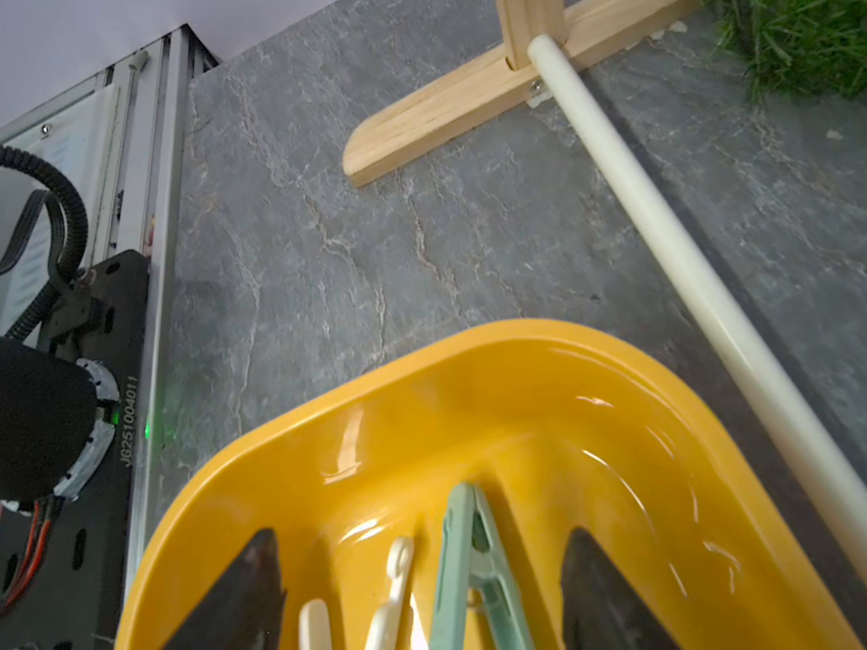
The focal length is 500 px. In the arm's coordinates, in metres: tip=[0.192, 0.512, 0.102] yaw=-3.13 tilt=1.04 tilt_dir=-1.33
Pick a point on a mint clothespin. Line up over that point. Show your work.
Mint clothespin: at (451, 592)
Where the gripper would land: (504, 575)
Gap right in the image ≈ -0.011 m
Gap up in the image ≈ -0.005 m
Image right, in the arm's axes = (cos(yaw), sin(yaw)) = (cos(-3.13), sin(-3.13)) = (-1.000, -0.012)
Image up, in the arm's axes = (-sin(yaw), cos(yaw)) = (0.012, -1.000)
Move = gap right × image right + gap up × image up = -0.011 × (-1.000, -0.012) + (-0.005) × (0.012, -1.000) = (0.011, 0.005) m
Goal = tip + move = (0.192, 0.512) + (0.011, 0.005) = (0.203, 0.517) m
Distance to move = √(0.011² + 0.005²) = 0.012 m
Lined up to begin with (within 0.02 m)? 0.012 < 0.02, so yes
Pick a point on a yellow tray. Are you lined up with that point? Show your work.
Yellow tray: at (548, 345)
Where the gripper would land: (504, 575)
Gap right in the image ≈ 0.027 m
Gap up in the image ≈ 0.048 m
Image right, in the arm's axes = (cos(yaw), sin(yaw)) = (cos(-3.13), sin(-3.13)) = (-1.000, -0.012)
Image up, in the arm's axes = (-sin(yaw), cos(yaw)) = (0.012, -1.000)
Move = gap right × image right + gap up × image up = 0.027 × (-1.000, -0.012) + 0.048 × (0.012, -1.000) = (-0.026, -0.048) m
Goal = tip + move = (0.192, 0.512) + (-0.026, -0.048) = (0.166, 0.464) m
Distance to move = √((-0.026)² + (-0.048)²) = 0.055 m
Lined up (within 0.02 m)? 0.055 ≥ 0.02, so no
